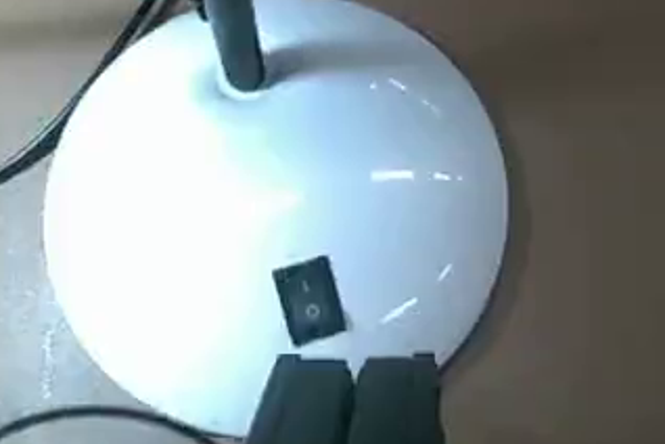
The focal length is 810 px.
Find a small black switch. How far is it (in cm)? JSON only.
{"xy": [306, 287], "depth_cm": 21.5}
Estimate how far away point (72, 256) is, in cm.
23.6
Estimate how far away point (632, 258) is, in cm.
25.6
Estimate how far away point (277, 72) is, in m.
0.24
